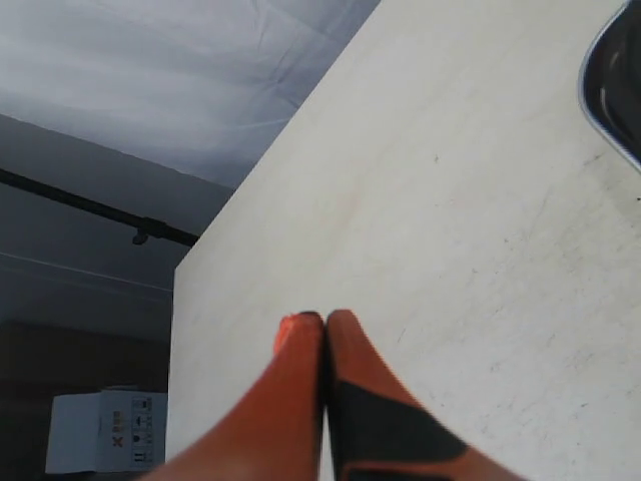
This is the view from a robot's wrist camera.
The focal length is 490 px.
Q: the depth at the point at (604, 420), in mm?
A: It's 229 millimeters away.
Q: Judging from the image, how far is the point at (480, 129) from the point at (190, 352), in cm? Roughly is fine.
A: The distance is about 47 centimeters.
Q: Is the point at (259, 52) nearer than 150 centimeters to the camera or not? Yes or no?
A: Yes.
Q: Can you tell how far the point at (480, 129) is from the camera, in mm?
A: Looks like 349 millimeters.
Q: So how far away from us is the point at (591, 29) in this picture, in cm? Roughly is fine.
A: Its depth is about 30 centimeters.
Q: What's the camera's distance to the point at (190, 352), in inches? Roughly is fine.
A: Roughly 25 inches.
